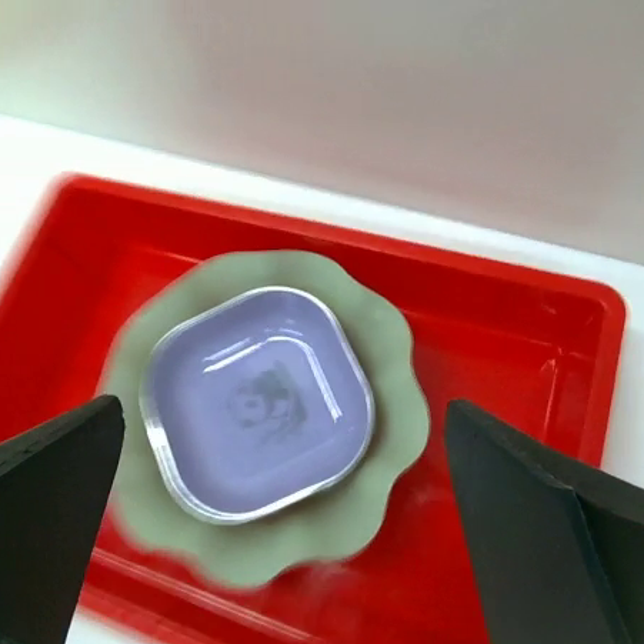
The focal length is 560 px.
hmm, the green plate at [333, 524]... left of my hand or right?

Right.

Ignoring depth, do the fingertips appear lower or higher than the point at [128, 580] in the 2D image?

Higher.

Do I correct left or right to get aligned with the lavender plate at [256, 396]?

Left.

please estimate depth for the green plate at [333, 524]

350 mm.

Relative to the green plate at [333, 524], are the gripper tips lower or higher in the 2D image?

Higher.

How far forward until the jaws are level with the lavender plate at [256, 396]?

149 mm.

